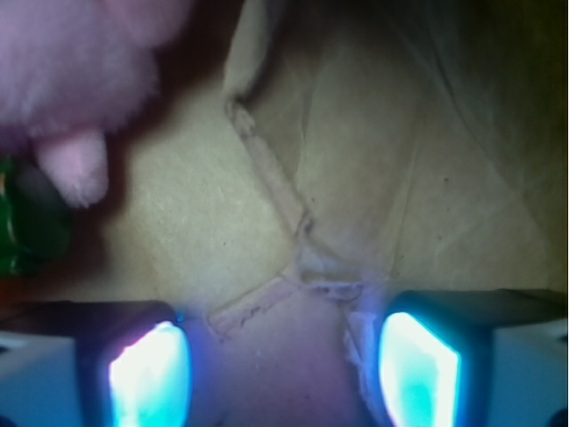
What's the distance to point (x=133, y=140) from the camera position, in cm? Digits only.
7.0
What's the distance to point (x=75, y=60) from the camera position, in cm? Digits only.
5.0
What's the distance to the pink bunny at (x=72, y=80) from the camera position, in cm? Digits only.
5.1
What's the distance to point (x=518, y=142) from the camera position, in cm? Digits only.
6.6
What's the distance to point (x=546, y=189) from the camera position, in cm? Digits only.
6.5
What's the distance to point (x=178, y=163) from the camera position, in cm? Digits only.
7.0
